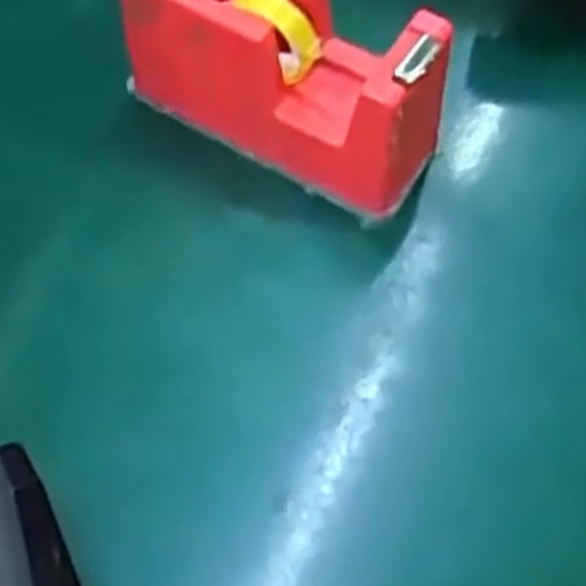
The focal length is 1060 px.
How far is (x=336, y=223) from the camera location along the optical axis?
44.5cm

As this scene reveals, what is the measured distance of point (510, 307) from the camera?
424 mm

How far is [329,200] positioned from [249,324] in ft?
0.209

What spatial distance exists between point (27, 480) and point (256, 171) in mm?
181

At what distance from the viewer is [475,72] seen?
0.475 meters

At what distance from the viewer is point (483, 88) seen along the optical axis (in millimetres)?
470

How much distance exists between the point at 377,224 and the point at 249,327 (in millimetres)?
71

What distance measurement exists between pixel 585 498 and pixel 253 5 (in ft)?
0.727

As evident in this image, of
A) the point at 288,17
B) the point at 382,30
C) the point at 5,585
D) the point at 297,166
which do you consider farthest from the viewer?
the point at 382,30

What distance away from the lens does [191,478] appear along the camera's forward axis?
0.455m

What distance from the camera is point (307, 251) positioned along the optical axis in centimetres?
44.9

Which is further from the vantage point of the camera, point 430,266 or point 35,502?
point 430,266

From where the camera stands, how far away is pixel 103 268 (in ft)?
1.507

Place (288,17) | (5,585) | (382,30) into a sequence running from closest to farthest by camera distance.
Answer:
1. (5,585)
2. (288,17)
3. (382,30)

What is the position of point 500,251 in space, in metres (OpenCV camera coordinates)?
(0.085, -0.017, 0.436)

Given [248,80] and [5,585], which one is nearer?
[5,585]

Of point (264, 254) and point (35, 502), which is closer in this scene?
point (35, 502)

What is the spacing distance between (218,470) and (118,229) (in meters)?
0.112

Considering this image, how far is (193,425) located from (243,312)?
5.2 centimetres

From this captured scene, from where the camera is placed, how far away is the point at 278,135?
1.413 ft

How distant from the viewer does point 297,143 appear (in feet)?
1.403

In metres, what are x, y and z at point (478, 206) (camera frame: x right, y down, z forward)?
(0.079, -0.037, 0.450)

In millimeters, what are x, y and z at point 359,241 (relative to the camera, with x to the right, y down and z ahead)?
(28, -22, 444)
